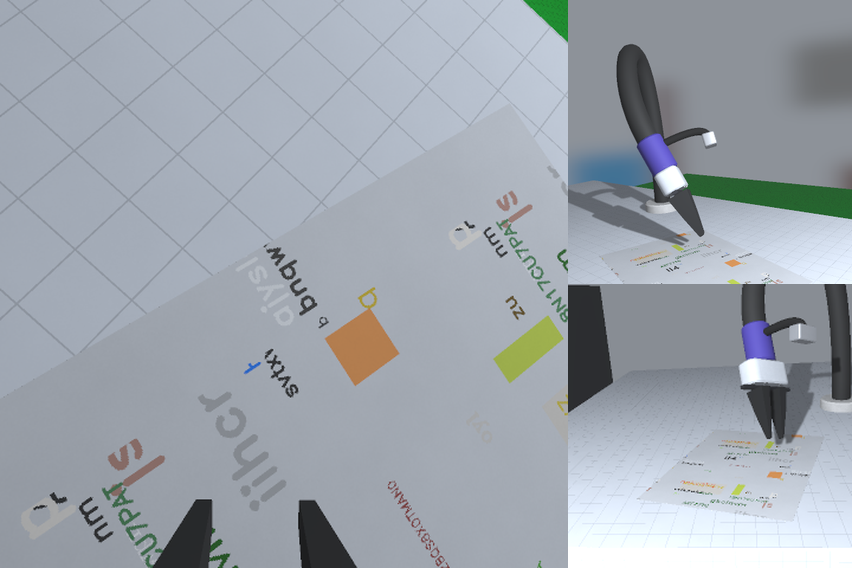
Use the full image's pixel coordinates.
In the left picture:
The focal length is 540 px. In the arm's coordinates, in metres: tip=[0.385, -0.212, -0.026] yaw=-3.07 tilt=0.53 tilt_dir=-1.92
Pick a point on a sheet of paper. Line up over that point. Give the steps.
Sheet of paper: pixel (353, 395)
Where the gripper would land: (232, 493)
Gap right in the picture ≈ 0.041 m
Gap up in the picture ≈ 0.031 m
Picture right, in the arm's axes = (cos(yaw), sin(yaw)) = (cos(-3.07), sin(-3.07)) = (-0.997, -0.072)
Picture up, in the arm's axes = (-sin(yaw), cos(yaw)) = (0.072, -0.997)
Move = gap right * picture right + gap up * picture up = 0.041 * (-0.997, -0.072) + 0.031 * (0.072, -0.997) = (-0.039, -0.034) m
New position = tip + move = (0.385, -0.212) + (-0.039, -0.034) = (0.346, -0.246) m
Distance to move = sqrt((-0.039)^2 + (-0.034)^2) = 0.052 m
Lined up to begin with (within 0.02 m)? 0.052 >= 0.02, so no
